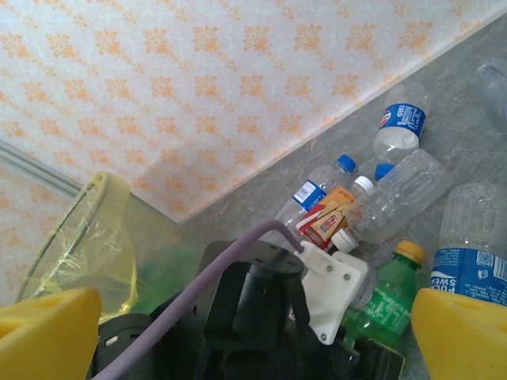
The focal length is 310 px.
(1) The white cap near column 344, row 241 sideways from the fingers: how far?
Solution: 11.4cm right.
(2) The gripper tips — how far from the blue label near column 404, row 115?
Solution: 42.4cm.
(3) Project the fingertip-to-white cap near column 344, row 241 vector onto the approach axis: how long is it?
Solution: 26.4cm.
